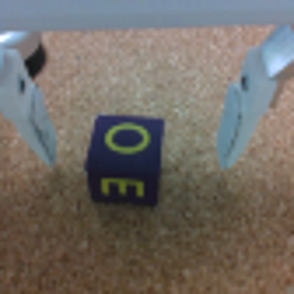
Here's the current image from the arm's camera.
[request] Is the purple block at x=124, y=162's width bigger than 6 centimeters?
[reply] no
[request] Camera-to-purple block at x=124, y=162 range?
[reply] approximately 17.5 centimeters
